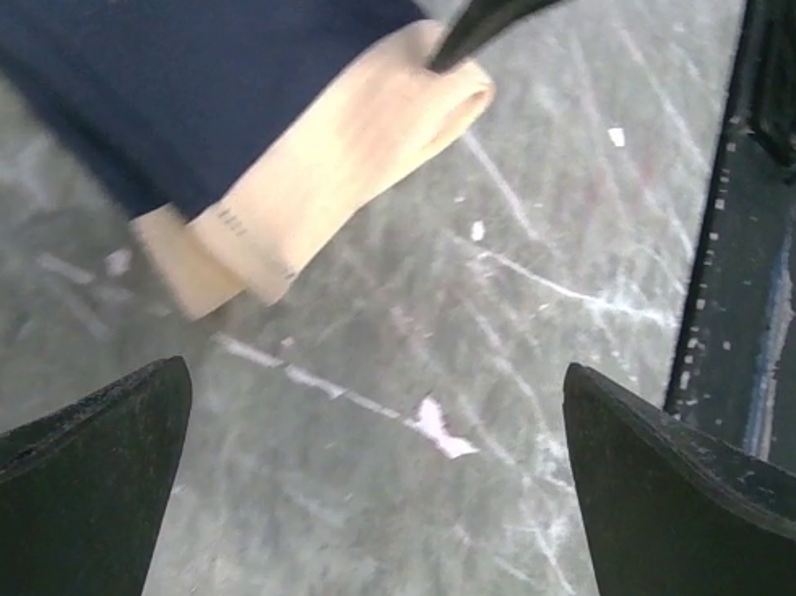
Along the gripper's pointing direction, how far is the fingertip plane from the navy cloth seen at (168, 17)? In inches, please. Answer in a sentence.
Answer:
To be level with the navy cloth seen at (168, 17), the gripper must still advance 5.1 in.
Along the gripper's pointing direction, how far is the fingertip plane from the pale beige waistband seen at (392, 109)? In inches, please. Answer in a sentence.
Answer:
To be level with the pale beige waistband seen at (392, 109), the gripper must still advance 4.8 in.
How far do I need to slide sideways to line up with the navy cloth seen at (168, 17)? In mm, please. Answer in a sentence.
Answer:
Seen from the wrist camera, the navy cloth seen at (168, 17) is offset from the fingertips by 71 mm to the left.
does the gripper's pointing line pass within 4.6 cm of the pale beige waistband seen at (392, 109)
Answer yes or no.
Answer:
yes
